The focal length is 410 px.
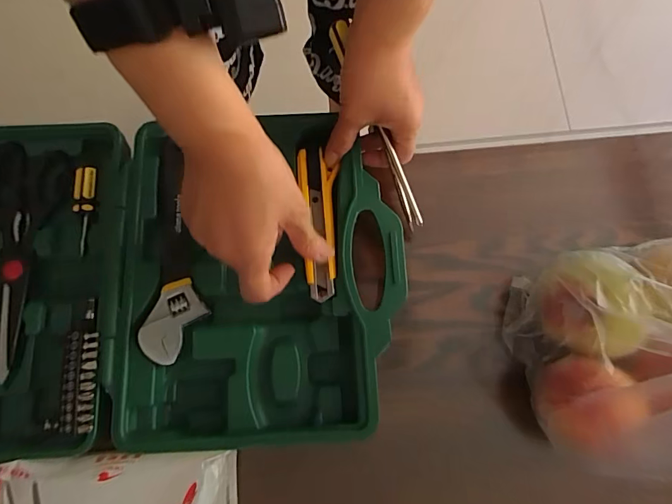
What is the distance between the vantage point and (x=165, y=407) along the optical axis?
34.0 centimetres

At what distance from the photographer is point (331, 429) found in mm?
313

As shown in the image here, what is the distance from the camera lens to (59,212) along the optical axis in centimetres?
36.8

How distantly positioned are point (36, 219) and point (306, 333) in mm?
260

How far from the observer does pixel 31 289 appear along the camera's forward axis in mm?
350

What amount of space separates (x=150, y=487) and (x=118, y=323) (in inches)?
4.90

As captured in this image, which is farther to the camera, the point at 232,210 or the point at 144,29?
the point at 232,210

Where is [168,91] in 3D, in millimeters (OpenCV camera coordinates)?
(-90, -87, 223)

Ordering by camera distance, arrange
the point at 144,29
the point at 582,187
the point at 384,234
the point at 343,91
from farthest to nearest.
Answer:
the point at 582,187 > the point at 384,234 > the point at 343,91 > the point at 144,29

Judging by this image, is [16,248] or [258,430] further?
[16,248]

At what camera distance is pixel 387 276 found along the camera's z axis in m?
0.34

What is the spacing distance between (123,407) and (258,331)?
0.379 ft

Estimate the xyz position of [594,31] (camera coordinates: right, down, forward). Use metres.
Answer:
(1.163, -0.992, 1.861)

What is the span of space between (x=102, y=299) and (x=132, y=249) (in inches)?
1.81

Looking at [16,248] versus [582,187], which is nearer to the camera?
[16,248]

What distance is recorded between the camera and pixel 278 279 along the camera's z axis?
320mm

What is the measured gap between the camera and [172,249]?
34.9 centimetres

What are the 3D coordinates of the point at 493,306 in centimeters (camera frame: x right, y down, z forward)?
(14.0, 4.8, 36.9)

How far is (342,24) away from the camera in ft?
1.11

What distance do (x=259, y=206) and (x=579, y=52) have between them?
7.222 ft

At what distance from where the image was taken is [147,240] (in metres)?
0.35

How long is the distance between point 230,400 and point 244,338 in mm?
49

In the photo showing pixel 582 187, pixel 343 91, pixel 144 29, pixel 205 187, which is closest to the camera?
pixel 144 29
